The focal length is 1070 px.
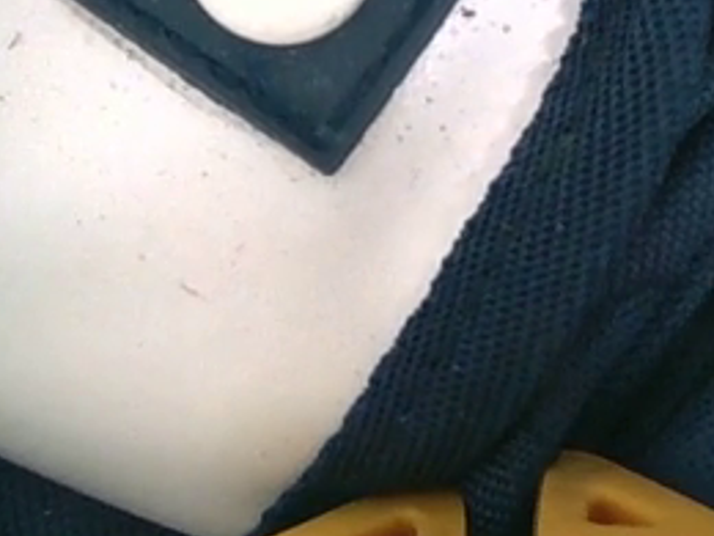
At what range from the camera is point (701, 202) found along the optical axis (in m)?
0.08

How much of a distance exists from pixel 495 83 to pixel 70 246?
3.5 centimetres

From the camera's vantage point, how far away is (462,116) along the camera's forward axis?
0.262ft

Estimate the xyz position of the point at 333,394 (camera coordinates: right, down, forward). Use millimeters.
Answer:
(-2, 10, 88)

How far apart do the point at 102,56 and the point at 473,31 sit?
2.8 centimetres

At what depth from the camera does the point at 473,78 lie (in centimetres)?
7.9

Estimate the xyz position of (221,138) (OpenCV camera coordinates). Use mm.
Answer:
(-10, -10, 82)

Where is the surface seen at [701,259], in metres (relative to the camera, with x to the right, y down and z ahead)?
(0.028, -0.001, 0.085)

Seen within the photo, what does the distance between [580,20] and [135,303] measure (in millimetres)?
41

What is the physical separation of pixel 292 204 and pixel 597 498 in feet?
0.11

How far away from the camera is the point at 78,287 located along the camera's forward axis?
88 mm

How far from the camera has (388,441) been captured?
8.6 cm

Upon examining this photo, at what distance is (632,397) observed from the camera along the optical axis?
3.59 inches

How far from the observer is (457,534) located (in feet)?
0.26

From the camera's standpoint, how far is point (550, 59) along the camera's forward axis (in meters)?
0.08

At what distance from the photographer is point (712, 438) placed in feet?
0.29

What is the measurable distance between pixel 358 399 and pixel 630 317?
23mm
